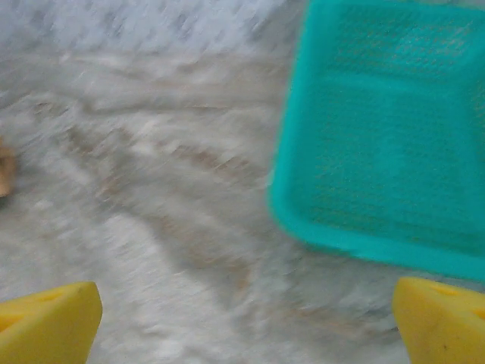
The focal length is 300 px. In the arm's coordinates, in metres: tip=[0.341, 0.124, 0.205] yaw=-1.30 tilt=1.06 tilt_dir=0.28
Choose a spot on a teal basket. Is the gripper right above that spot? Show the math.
Teal basket: at (380, 177)
Going straight down, the gripper lands at: (249, 356)
Gap right in the image ≈ 0.155 m
Gap up in the image ≈ 0.177 m
Image right, in the arm's axes = (cos(yaw), sin(yaw)) = (cos(-1.30), sin(-1.30)) = (0.267, -0.964)
Image up, in the arm's axes = (-sin(yaw), cos(yaw)) = (0.964, 0.267)
Move = gap right × image right + gap up × image up = 0.155 × (0.267, -0.964) + 0.177 × (0.964, 0.267) = (0.212, -0.102) m
Goal = tip + move = (0.341, 0.124) + (0.212, -0.102) = (0.553, 0.022) m
Length of the move = √(0.212² + (-0.102)²) = 0.235 m
Lined up (within 0.02 m)? 0.235 ≥ 0.02, so no
